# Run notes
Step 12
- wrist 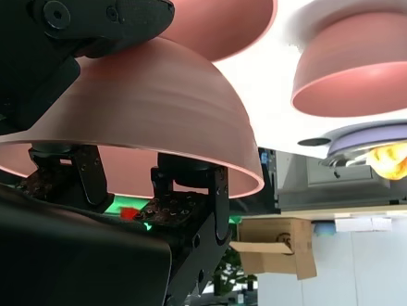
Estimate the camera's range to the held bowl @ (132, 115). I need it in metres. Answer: 0.11 meters
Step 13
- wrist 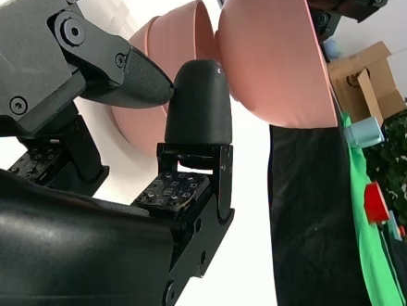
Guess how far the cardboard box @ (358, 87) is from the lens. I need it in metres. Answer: 1.91 meters
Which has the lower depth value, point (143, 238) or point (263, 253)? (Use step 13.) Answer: point (143, 238)
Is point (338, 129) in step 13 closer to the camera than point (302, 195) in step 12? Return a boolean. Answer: true
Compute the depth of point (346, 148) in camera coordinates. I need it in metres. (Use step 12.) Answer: 0.57 meters
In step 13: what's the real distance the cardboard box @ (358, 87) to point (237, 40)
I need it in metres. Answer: 1.84 meters
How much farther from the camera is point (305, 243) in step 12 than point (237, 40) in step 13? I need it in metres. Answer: 1.70 meters
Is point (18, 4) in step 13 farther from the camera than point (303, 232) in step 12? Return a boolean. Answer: false
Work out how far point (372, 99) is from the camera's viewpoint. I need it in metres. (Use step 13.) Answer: 1.92 meters
